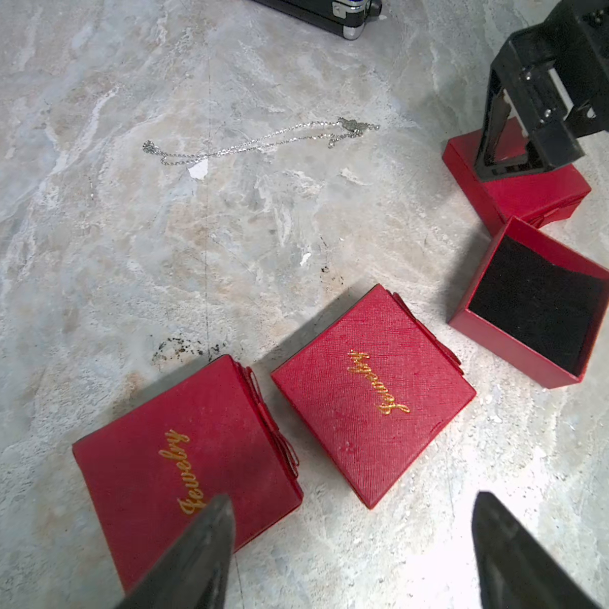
Query: how far in front of the tool tip is the red box at (374, 385), along the approach
In cm, please. A rough figure will do.
Result: 9 cm
Query: Does the red box at (374, 385) appear on the left or right relative to the tool tip?
Result: right
